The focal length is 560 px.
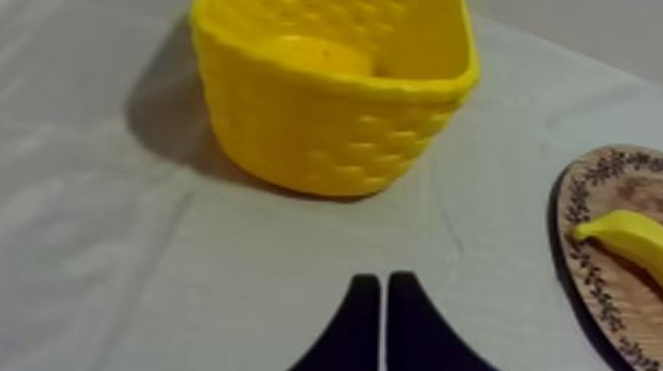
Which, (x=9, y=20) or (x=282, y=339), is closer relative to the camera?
(x=282, y=339)

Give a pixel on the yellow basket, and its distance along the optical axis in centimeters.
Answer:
[319,101], 31.4 centimeters

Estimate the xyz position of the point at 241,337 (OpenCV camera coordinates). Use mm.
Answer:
(-51, 85, 305)

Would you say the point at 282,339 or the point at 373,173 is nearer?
the point at 282,339

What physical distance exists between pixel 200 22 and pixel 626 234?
33.7 cm

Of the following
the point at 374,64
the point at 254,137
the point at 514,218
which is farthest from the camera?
the point at 374,64

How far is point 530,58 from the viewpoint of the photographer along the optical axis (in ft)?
2.038

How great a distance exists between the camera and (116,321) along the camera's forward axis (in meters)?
0.294

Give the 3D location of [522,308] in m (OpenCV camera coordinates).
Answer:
(0.127, 0.084, 0.356)

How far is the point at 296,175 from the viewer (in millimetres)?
367

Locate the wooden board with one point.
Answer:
[637, 318]

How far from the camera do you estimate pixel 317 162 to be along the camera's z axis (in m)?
0.355

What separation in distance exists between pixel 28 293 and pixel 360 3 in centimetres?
37.3

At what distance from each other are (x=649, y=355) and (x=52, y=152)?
0.446m

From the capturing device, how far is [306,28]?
0.513 meters

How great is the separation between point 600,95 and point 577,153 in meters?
0.144

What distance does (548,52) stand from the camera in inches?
25.38

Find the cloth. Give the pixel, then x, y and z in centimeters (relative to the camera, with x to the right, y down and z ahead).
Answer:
[59, 246], at (-17.0, 3.9, 31.9)

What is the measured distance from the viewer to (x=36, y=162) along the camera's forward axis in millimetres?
360

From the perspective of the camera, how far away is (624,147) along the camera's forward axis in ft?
1.656
